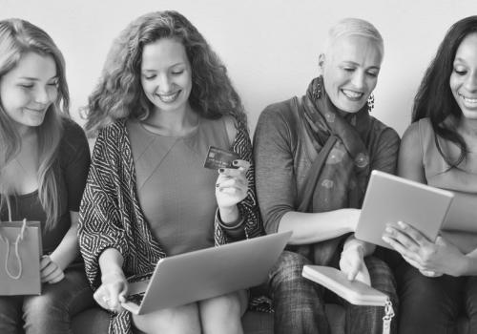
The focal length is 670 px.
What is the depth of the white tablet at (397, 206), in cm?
182.3
